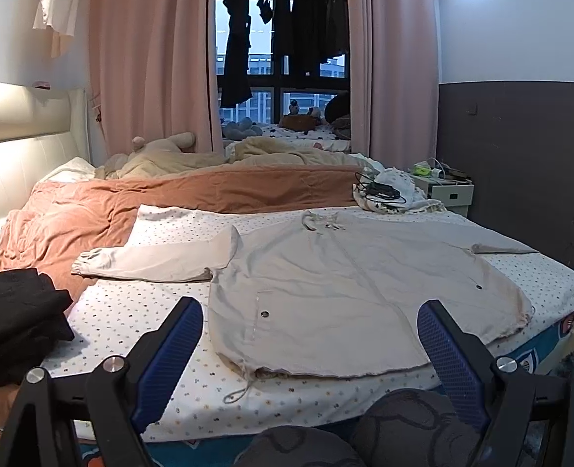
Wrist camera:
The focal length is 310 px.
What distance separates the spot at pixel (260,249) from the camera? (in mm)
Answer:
797
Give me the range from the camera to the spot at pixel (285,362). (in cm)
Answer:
39.4
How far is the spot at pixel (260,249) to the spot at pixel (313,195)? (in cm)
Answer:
53.0
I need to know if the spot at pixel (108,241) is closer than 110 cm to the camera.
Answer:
Yes.
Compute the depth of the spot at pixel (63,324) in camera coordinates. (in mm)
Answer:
382
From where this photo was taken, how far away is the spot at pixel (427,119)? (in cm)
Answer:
195.1
